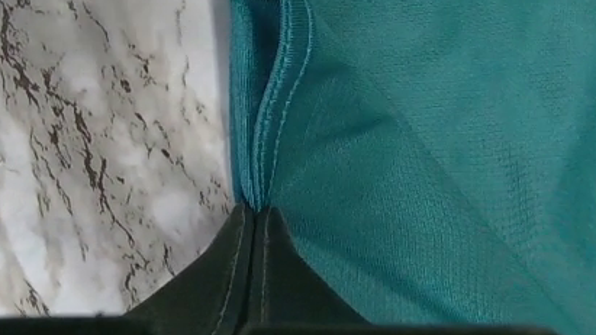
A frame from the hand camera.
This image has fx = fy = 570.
By how much, and which way, is the marble near [22, 63] off to the side of the gripper?
Answer:
To be in line with the marble near [22, 63], the fingertips should slide 2.2 inches left.
